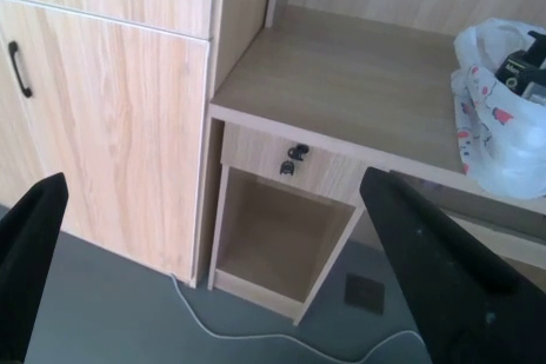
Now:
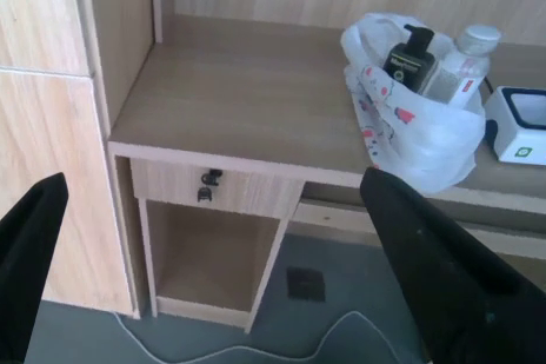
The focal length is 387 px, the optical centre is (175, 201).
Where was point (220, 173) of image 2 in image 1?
[307, 150]
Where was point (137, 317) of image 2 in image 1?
[193, 286]
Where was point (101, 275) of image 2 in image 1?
[171, 235]
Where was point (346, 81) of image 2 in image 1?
[451, 85]
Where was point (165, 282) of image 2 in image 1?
[226, 259]
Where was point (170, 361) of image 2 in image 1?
[216, 332]
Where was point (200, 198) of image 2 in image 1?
[282, 172]
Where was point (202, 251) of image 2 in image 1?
[267, 238]
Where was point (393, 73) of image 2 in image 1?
[505, 79]
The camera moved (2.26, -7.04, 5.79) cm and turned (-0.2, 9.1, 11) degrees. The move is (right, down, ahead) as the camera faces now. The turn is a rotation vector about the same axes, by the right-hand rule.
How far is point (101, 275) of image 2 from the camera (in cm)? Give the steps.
Match in image 1: (171, 235)
Lens distortion: small
With the camera's turn undone = (171, 235) rotated by (0.2, -9.1, -11) degrees = (116, 240)
Shift in y = 240 - 275 = -35 px
Pixels from centre = 240 - 201 = 39 px
Depth = (focal length * move down - pixels from centre * move ahead) / shift = (387 * (-7.04) - 39 * 5.79) / (-35) = (-2724.48 - 225.81) / (-35) = -2950.29 / (-35) = 84.3 cm
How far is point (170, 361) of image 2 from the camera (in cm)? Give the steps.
Match in image 1: (216, 332)
Lens distortion: small
With the camera's turn undone = (216, 332) rotated by (0.2, -9.1, -11) degrees = (179, 325)
Shift in y = 325 - 361 = -36 px
Pixels from centre = 325 - 201 = 124 px
Depth = (focal length * move down - pixels from centre * move ahead) / shift = (387 * (-7.04) - 124 * 5.79) / (-36) = (-2724.48 - 717.96) / (-36) = -3442.44 / (-36) = 95.6 cm
